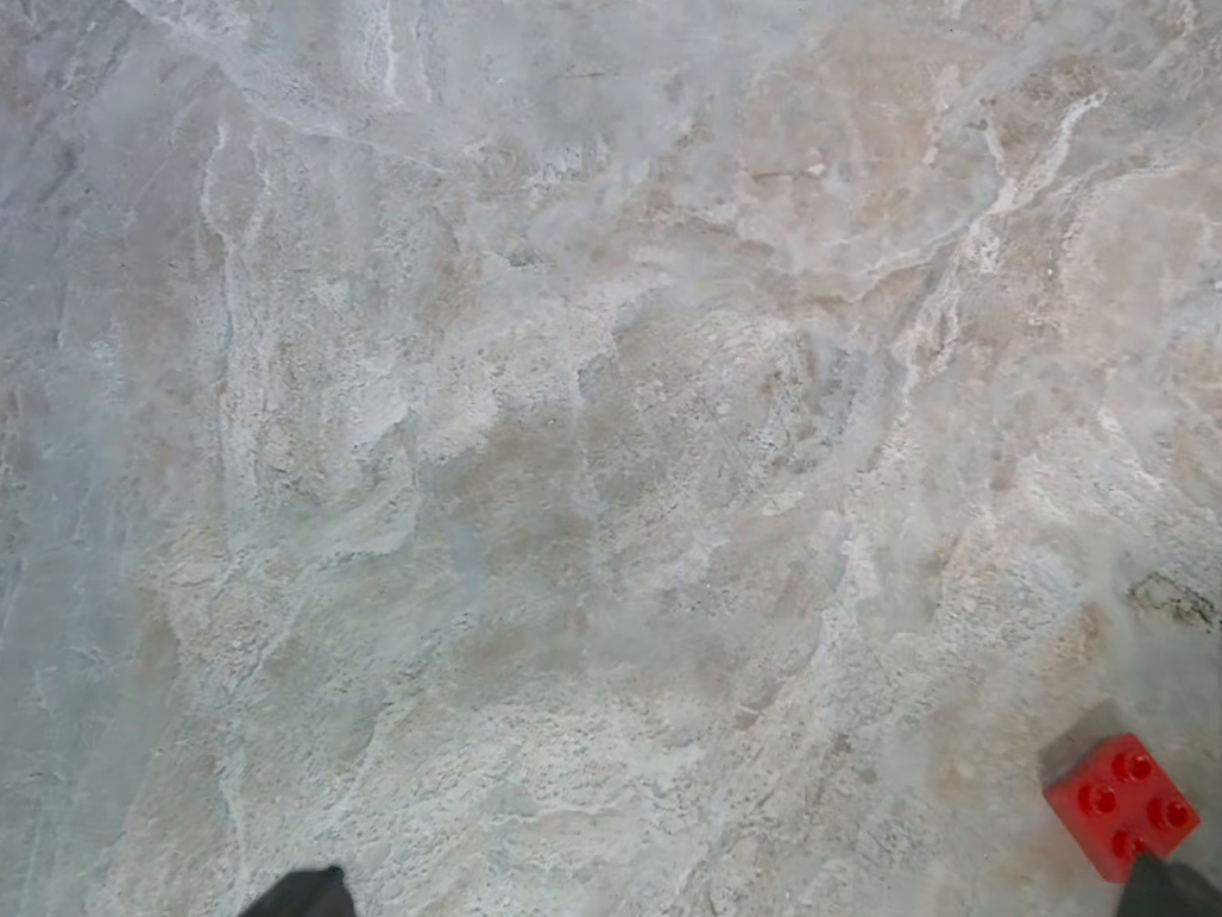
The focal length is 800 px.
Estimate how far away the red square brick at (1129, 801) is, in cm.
25.5
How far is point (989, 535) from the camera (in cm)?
31.1
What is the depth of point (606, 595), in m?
0.30
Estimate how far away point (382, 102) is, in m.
0.39
